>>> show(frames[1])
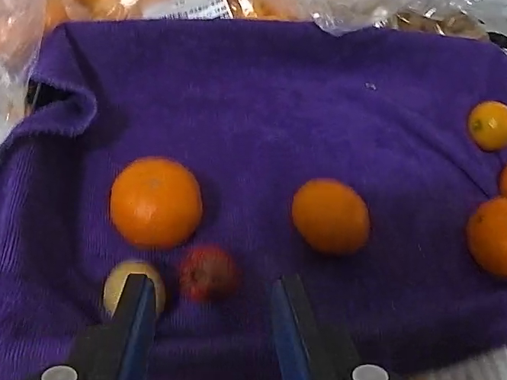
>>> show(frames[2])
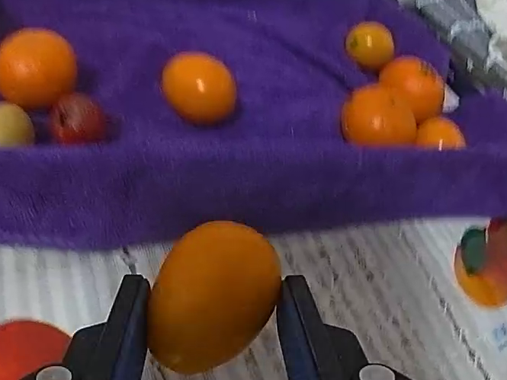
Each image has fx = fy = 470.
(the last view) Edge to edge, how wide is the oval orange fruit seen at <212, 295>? 3.0 cm
